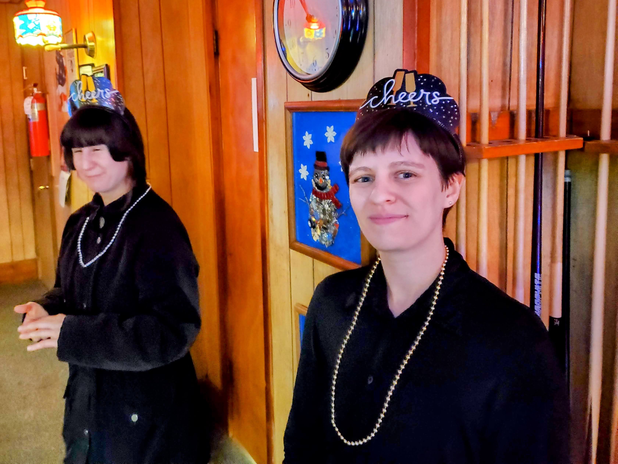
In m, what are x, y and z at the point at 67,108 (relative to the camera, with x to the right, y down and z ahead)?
(-1.55, -0.79, 3.31)

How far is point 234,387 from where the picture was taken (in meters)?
2.37

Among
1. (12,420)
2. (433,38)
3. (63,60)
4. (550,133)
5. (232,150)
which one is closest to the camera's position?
(433,38)

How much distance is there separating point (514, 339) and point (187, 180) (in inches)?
73.6

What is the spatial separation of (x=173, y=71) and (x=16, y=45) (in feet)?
10.2

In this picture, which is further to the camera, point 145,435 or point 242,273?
point 242,273

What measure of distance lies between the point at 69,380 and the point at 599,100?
1.70 metres

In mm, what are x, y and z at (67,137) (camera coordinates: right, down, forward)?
(-729, -285, 1562)

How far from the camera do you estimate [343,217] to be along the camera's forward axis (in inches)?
52.0

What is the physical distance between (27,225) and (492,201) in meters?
4.78

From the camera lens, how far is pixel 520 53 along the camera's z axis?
1.17 meters

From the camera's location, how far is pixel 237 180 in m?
2.09

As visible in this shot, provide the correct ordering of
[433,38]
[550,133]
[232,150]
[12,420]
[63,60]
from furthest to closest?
[63,60], [12,420], [232,150], [550,133], [433,38]

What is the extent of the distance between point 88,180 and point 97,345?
493 millimetres

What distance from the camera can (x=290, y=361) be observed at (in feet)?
5.54

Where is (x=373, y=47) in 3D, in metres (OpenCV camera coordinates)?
(0.15, -0.42, 1.18)

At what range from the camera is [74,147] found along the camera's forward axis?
1.55 m

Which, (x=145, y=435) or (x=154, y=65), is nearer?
(x=145, y=435)

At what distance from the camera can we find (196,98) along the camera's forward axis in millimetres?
2238

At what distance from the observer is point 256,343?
210 centimetres

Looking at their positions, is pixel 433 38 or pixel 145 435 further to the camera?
pixel 145 435

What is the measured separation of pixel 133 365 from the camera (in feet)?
4.67

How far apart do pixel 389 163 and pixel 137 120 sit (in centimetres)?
195
